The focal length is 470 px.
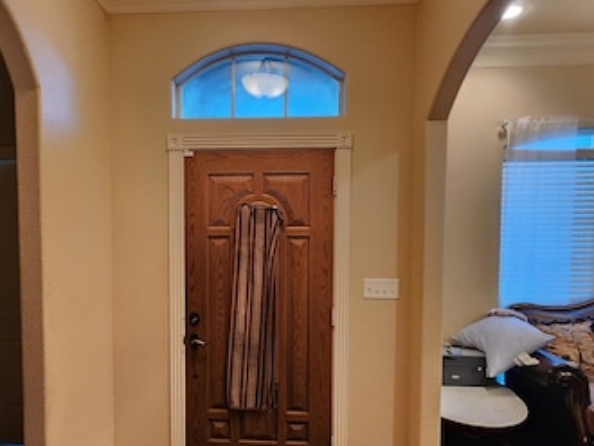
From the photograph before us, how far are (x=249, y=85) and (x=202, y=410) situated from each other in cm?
204

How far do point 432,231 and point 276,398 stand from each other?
1.35 meters

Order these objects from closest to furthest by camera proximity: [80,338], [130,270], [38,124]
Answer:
[38,124], [80,338], [130,270]

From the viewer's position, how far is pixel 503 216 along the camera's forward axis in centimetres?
370

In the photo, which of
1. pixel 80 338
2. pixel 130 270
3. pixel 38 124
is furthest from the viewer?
pixel 130 270

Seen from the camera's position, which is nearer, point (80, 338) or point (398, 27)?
point (80, 338)

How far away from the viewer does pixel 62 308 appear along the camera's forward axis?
2.04 metres

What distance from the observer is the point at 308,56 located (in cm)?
291

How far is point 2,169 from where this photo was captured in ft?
9.98

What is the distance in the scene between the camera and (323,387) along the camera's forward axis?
2.82m

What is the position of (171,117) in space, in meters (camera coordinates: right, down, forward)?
(-0.77, -0.62, 2.79)

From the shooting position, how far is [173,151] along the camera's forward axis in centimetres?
278

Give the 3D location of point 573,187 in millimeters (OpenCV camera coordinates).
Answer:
(1978, -232, 3718)

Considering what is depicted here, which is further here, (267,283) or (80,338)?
(267,283)

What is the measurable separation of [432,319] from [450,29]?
146 cm

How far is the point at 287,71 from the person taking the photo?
9.68 feet

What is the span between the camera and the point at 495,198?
3704mm

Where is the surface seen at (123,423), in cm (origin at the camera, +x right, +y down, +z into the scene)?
(-109, 126, 271)

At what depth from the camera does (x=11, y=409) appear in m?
3.04

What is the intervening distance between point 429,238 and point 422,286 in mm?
270

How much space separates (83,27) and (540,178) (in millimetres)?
3235

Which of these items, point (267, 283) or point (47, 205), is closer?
point (47, 205)

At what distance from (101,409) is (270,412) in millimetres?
1014
